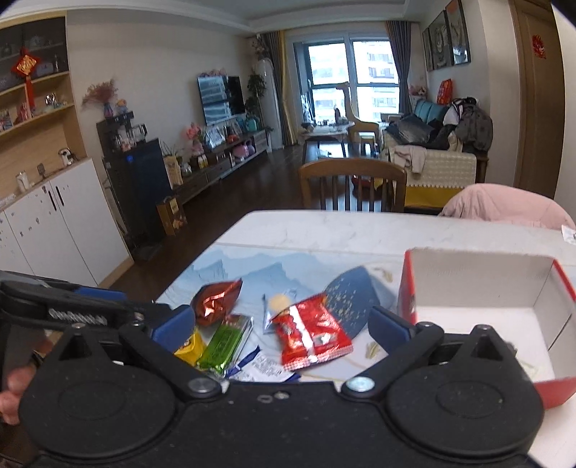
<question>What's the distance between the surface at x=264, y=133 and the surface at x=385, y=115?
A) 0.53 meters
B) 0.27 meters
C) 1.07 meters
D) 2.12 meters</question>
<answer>D) 2.12 meters</answer>
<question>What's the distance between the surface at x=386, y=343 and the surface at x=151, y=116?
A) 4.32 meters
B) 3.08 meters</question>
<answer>B) 3.08 meters</answer>
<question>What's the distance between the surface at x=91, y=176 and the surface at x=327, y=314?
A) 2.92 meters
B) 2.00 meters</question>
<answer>B) 2.00 meters</answer>
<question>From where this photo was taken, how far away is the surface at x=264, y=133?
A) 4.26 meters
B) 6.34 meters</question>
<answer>A) 4.26 meters</answer>
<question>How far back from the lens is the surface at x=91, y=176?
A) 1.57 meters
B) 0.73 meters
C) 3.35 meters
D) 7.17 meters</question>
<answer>A) 1.57 meters</answer>
